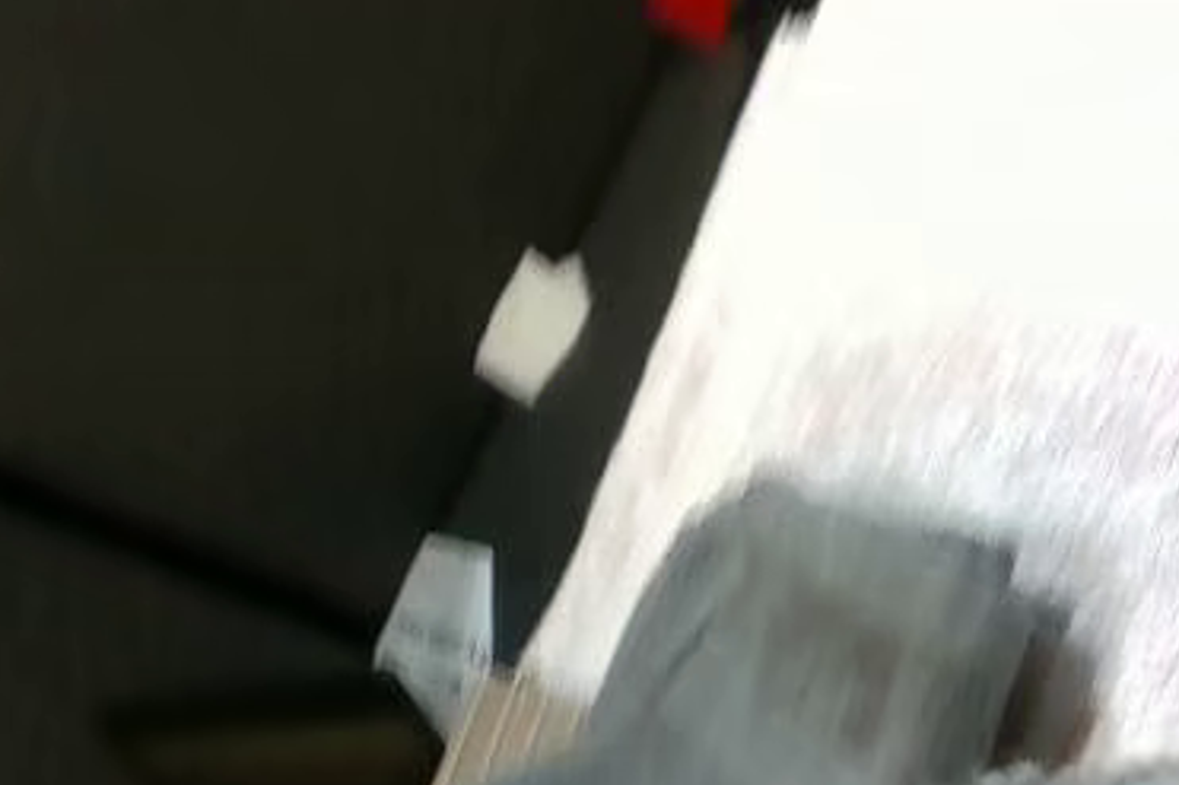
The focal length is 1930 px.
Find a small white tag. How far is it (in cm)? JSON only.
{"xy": [545, 306], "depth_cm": 114.8}
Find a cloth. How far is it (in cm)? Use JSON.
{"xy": [815, 672], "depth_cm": 43.7}
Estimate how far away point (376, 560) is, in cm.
118.6
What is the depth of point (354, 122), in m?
1.077
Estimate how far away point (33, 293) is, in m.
1.030
